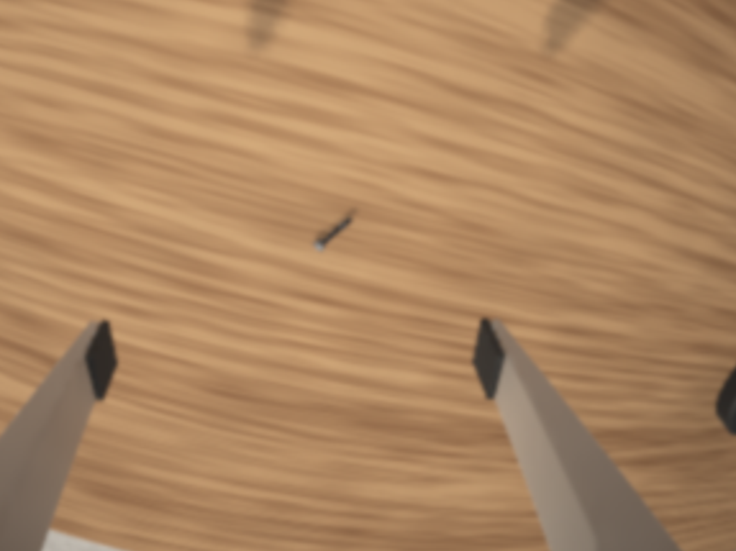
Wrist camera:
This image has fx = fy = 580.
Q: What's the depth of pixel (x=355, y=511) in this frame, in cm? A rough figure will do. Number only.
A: 37
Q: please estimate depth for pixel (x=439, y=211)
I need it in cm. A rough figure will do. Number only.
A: 25
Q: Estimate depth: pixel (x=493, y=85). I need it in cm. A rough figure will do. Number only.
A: 23
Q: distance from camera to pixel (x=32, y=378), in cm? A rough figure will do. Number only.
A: 28
